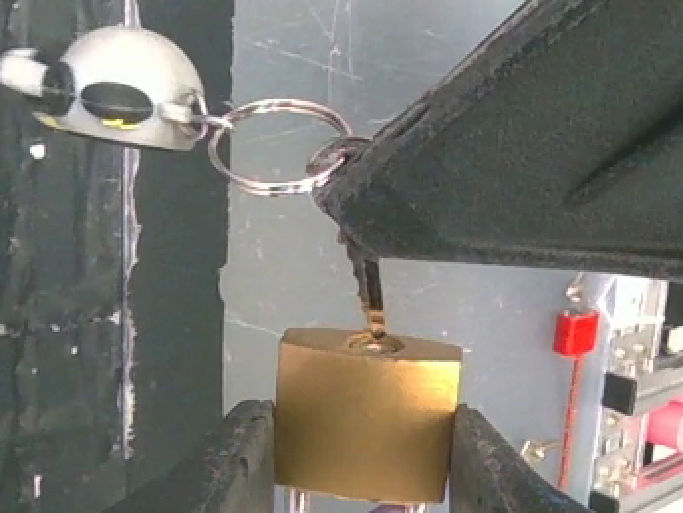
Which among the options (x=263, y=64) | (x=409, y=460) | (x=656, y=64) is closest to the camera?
(x=656, y=64)

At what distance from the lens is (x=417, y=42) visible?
19.78 inches

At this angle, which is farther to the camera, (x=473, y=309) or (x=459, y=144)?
(x=473, y=309)

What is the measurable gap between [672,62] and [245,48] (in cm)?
33.6

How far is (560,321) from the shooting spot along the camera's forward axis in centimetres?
64.5

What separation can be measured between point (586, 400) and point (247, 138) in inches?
15.72

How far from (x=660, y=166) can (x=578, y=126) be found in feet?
0.041

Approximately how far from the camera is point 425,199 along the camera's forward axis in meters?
0.127

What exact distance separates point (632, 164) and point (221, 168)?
0.955 ft

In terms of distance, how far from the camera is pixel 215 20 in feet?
1.355

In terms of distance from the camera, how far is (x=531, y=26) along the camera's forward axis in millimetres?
110

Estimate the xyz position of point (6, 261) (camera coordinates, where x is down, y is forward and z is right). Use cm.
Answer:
(0.3, 36.7, -14.0)

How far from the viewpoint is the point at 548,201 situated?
123mm

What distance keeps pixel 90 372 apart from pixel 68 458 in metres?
0.042

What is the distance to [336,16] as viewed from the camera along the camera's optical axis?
1.510ft

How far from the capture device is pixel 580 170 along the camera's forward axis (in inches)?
4.73

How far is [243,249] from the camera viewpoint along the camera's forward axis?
1.452 feet

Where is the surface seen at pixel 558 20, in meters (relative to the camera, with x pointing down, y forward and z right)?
(-0.029, 0.107, 0.027)

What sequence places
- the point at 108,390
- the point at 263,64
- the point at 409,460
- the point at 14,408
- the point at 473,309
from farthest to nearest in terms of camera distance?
the point at 473,309
the point at 263,64
the point at 108,390
the point at 14,408
the point at 409,460

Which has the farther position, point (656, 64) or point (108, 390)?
point (108, 390)

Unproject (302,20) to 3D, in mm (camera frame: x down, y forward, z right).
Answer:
(-119, 446, -19)

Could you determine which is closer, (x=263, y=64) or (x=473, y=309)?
(x=263, y=64)
